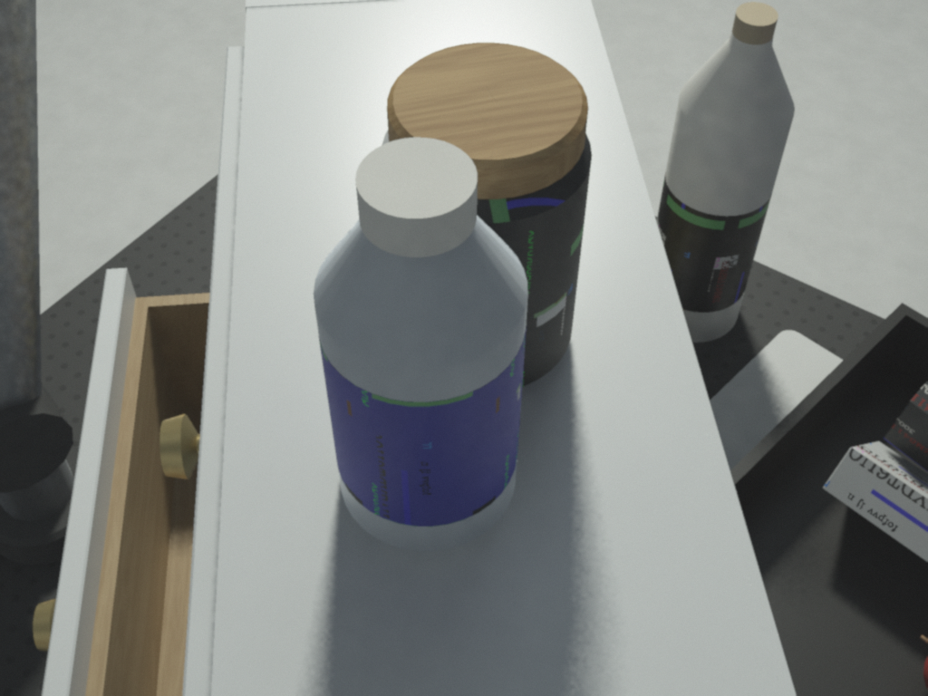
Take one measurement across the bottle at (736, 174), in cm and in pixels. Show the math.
Physical size ≈ 8.6 cm
Edge pixels: (668, 156), (773, 185)
Apparent size = sqrt((773 - 668)^2 + (185 - 156)^2) = 109 px
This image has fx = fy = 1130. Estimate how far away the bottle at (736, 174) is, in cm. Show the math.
Depth = focal length * physical size / apparent size = 1130 * 8.6 / 109 = 89.2 cm
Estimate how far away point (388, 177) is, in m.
0.28
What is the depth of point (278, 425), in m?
0.39
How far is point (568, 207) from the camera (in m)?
0.34
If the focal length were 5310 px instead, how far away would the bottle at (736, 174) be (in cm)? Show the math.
Depth = focal length * physical size / apparent size = 5310 * 8.6 / 109 = 419.0 cm
